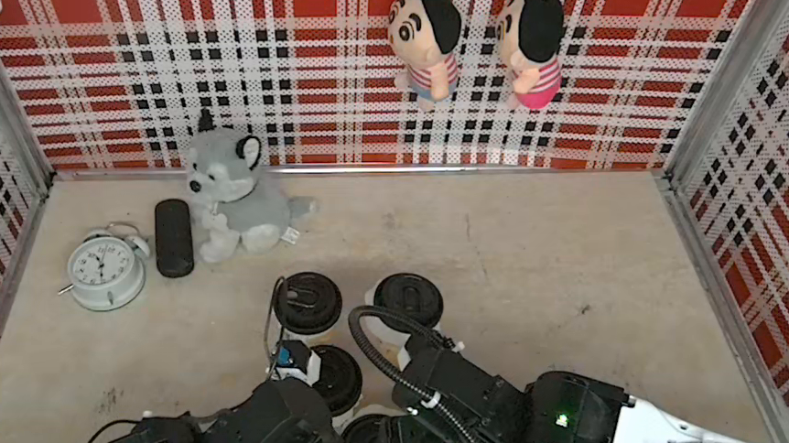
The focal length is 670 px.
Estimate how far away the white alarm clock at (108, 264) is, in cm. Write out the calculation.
Physical span ≈ 12.5 cm
Opposite edges: (71, 252), (145, 277)
Span in the image = √((145 - 71)² + (277 - 252)²) = 78 px
Depth = focal length × physical span / span in the image = 670 × 12.5 / 78 = 107.4 cm
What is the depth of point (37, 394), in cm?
95.7
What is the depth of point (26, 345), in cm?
102.1
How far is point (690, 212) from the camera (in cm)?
123.4
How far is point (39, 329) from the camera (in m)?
1.042
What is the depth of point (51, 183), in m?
1.250
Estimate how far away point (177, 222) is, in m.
1.150
